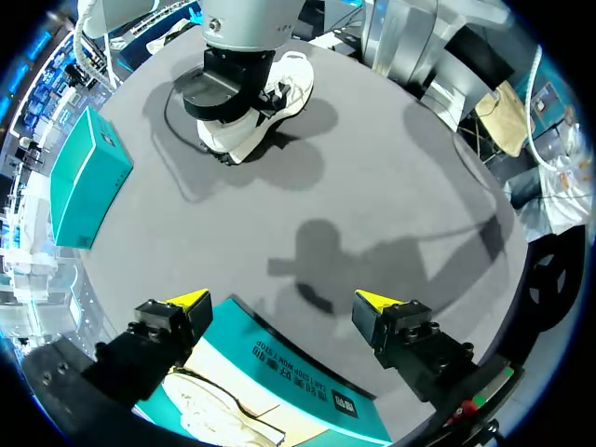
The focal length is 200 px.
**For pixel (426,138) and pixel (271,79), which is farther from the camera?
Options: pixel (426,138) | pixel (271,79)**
pixel (426,138)

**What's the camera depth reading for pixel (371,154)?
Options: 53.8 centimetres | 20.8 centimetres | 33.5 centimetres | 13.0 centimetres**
33.5 centimetres

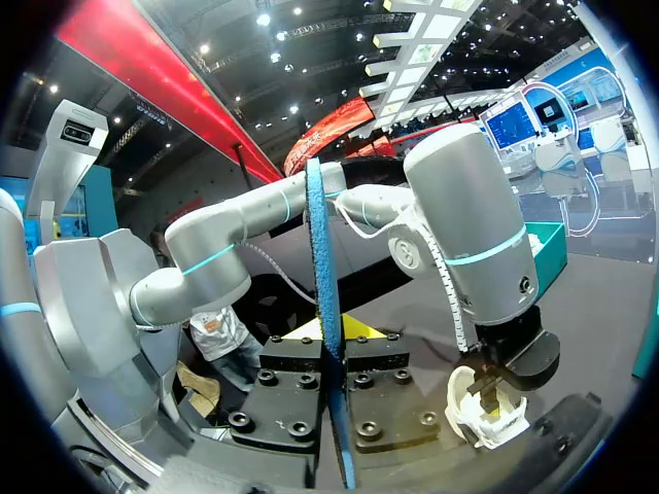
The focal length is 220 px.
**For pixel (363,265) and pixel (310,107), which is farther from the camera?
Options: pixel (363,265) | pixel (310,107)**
pixel (310,107)

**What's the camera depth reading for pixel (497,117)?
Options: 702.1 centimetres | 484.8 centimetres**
484.8 centimetres

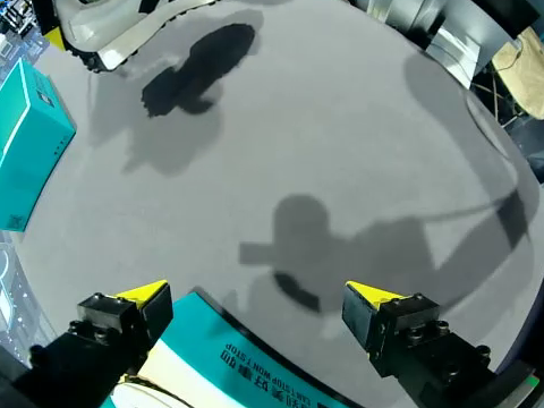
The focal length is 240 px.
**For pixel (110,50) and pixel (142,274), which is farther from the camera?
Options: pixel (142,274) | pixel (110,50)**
pixel (142,274)

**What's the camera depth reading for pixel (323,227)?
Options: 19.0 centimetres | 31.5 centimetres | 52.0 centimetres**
31.5 centimetres

